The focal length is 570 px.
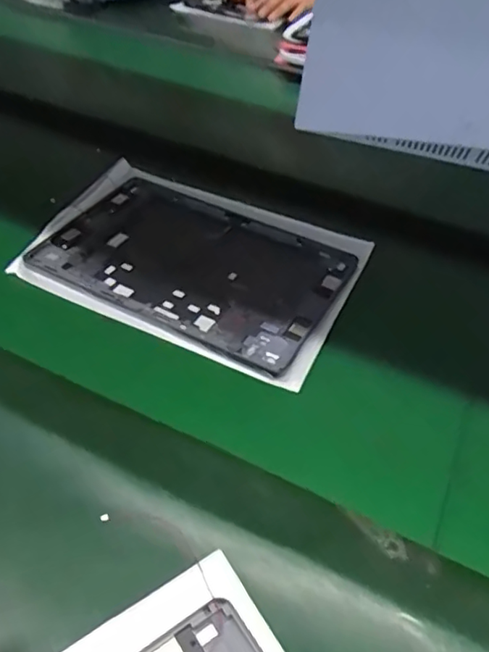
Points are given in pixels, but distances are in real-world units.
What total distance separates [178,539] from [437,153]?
0.357 m

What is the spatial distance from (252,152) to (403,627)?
3.514 feet

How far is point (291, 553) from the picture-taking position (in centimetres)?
32.0

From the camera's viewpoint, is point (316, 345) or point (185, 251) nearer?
point (316, 345)

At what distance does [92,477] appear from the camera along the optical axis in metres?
0.344

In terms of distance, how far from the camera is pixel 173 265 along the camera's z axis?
0.501m

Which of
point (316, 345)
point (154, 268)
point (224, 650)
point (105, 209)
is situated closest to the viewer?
point (224, 650)

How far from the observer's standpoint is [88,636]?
28.8cm

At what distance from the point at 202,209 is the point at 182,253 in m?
0.072

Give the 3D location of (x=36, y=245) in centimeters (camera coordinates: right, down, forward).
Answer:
(-18.3, -7.1, 50.0)

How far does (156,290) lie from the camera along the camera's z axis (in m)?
0.474

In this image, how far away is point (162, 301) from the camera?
18.40 inches

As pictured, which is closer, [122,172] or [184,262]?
[184,262]

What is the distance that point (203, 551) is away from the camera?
1.055 feet

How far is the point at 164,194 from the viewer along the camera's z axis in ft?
1.923

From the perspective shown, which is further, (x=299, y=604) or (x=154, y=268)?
(x=154, y=268)

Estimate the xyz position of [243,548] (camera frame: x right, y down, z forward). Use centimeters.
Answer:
(-0.1, 12.7, 32.3)

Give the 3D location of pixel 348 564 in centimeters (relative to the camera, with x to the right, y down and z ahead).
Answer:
(5.9, 13.4, 31.9)

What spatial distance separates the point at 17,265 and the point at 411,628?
0.400m

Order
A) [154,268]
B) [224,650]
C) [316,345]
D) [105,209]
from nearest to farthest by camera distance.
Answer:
[224,650] < [316,345] < [154,268] < [105,209]

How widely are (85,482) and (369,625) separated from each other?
0.588ft

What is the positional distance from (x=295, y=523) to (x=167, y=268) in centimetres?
25.6

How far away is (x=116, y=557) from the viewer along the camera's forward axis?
0.318 m
